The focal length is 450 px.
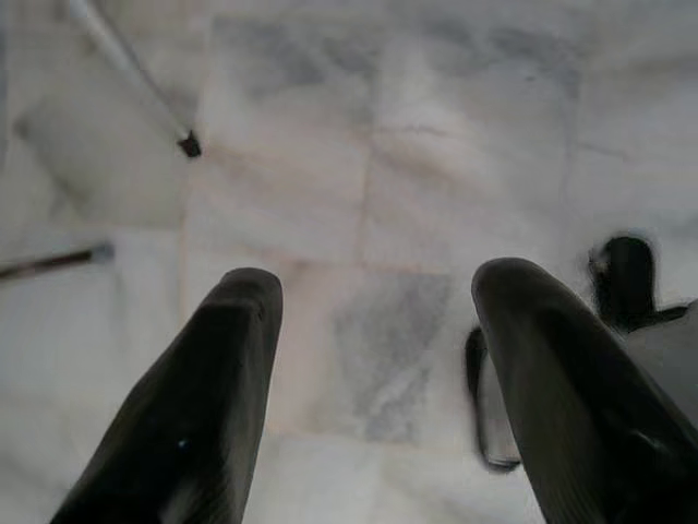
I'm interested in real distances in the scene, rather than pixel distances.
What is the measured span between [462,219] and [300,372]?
327 millimetres

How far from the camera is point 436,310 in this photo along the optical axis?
2.087 ft

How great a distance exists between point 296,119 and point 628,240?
0.499 meters

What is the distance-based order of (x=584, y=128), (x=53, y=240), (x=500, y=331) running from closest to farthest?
(x=500, y=331) < (x=584, y=128) < (x=53, y=240)

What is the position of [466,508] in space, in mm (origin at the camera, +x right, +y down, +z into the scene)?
(163, 353, 633)

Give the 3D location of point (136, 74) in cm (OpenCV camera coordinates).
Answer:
(-29.2, -25.4, 59.1)

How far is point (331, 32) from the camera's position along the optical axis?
25.65 inches

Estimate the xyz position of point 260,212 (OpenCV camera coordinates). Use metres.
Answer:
(-0.140, -0.076, 0.665)

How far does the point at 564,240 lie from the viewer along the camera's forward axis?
616 mm

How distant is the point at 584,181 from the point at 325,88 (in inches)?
15.46

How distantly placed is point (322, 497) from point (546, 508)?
2.185 ft

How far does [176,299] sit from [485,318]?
66.2 centimetres

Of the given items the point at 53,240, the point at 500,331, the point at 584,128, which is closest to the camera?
the point at 500,331

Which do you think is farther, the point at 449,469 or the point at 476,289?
the point at 449,469

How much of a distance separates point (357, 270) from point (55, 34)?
0.716 m

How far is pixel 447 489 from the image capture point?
63.6cm

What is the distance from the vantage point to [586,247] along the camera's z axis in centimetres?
61.3

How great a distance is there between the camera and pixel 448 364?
634 mm

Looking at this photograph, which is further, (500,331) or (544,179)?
(544,179)

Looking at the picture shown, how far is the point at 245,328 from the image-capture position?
0.073 meters

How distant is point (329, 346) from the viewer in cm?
65.4

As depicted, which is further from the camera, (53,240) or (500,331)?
(53,240)

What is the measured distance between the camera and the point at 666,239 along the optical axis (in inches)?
23.63
